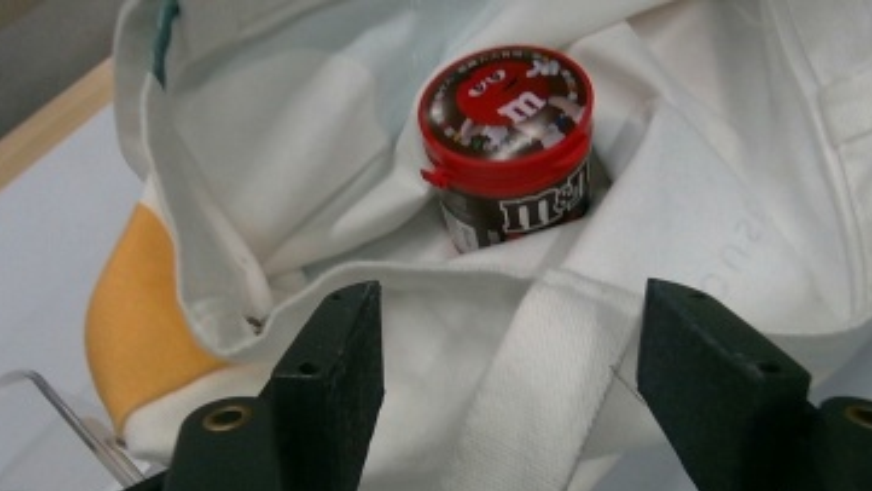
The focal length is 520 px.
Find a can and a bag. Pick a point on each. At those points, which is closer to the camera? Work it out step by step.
Can: at (503, 110), depth: about 18.3 cm
Bag: at (774, 199), depth: about 21.4 cm
Depths: 18.3 < 21.4
Closer: can
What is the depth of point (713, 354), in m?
0.08
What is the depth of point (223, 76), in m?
0.21
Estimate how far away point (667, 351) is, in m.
0.09
